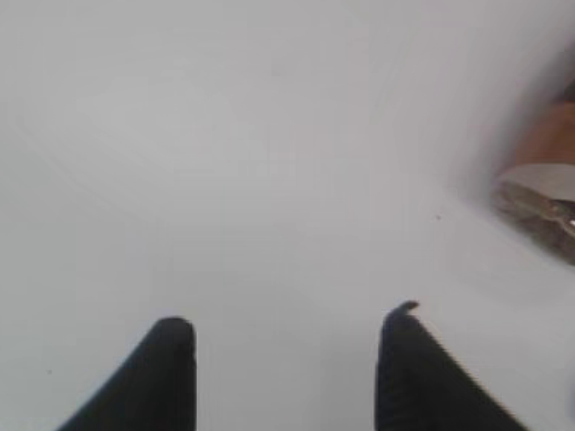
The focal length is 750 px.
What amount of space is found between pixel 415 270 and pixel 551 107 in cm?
7.8

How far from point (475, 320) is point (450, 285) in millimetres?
16

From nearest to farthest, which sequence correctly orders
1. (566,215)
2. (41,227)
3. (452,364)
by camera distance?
(452,364), (566,215), (41,227)

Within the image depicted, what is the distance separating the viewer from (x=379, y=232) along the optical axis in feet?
0.954

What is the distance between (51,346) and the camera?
287mm

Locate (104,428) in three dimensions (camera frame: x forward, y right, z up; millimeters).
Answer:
(86, -21, -24)

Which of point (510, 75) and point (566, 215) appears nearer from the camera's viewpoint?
point (566, 215)

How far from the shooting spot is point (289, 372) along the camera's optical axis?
0.289 m

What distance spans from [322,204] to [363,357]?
6.0cm

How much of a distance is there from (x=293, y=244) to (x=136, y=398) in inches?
7.82

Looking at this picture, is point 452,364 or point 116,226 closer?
point 452,364

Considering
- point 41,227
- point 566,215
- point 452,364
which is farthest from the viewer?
point 41,227

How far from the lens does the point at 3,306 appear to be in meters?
0.287

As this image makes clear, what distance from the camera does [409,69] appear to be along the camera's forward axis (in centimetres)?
29.2

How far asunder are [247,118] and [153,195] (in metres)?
0.047

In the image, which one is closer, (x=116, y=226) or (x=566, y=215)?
(x=566, y=215)

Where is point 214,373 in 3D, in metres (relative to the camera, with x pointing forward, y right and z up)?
(0.288, -0.028, -0.060)

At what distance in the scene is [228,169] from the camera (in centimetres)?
29.0

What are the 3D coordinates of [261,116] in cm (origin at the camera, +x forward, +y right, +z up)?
(29.0, -1.0, 3.9)

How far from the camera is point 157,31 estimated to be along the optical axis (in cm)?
29.0

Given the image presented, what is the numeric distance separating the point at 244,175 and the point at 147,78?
54mm

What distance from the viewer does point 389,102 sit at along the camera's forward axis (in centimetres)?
29.2

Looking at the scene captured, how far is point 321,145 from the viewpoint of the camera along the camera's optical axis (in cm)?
29.1
